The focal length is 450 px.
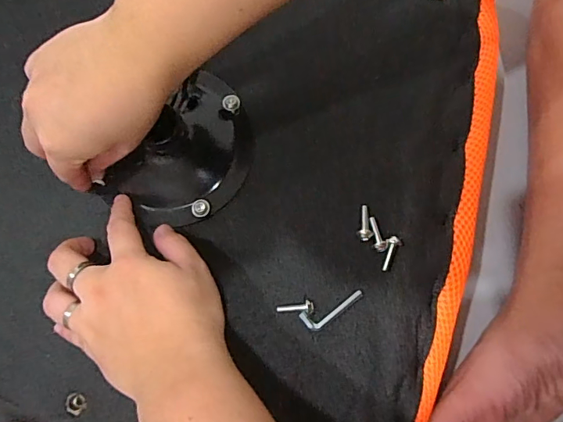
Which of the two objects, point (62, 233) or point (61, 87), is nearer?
point (61, 87)

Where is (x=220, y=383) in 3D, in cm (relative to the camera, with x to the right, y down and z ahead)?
(-2.8, 8.0, 20.7)

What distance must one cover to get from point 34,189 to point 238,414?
0.245 m

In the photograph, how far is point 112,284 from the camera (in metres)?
0.256

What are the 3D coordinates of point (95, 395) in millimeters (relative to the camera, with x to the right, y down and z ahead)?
(-128, 127, 304)

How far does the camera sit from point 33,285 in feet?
1.037

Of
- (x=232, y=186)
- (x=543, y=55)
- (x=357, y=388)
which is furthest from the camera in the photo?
(x=543, y=55)

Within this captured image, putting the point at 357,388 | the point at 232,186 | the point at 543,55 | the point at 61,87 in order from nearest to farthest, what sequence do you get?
the point at 61,87
the point at 357,388
the point at 232,186
the point at 543,55

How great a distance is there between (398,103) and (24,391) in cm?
34.1

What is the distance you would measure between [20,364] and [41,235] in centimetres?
9.1

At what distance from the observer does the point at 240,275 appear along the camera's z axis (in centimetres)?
32.3

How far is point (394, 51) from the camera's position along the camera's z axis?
365 mm

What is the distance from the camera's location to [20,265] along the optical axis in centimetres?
31.9

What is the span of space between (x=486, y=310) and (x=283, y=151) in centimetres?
20.9

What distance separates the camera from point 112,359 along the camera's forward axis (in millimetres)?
240

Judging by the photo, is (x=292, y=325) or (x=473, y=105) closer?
(x=292, y=325)

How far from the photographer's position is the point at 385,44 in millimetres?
366

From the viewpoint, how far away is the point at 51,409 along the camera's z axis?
29.7 centimetres

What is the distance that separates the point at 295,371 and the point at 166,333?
4.46 inches

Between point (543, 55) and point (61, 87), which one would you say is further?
point (543, 55)

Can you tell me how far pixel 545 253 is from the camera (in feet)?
1.143

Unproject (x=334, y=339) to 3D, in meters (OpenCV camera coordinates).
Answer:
(0.036, 0.089, 0.313)

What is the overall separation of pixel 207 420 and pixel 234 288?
0.447 feet
